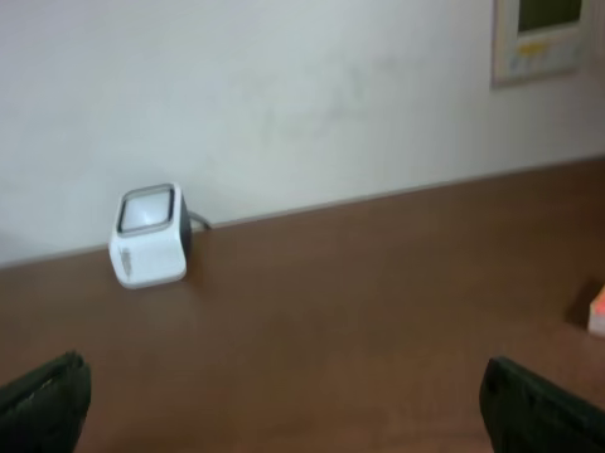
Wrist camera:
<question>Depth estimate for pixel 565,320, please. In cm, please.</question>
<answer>35.0 centimeters</answer>
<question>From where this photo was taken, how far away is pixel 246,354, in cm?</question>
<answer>36.9 centimeters</answer>
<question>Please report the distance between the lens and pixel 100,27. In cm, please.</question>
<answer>50.7 centimeters</answer>
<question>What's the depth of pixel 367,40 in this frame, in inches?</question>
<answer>21.3 inches</answer>
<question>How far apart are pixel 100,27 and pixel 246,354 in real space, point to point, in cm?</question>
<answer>44.8 centimeters</answer>
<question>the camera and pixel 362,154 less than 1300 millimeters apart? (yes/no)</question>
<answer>yes</answer>
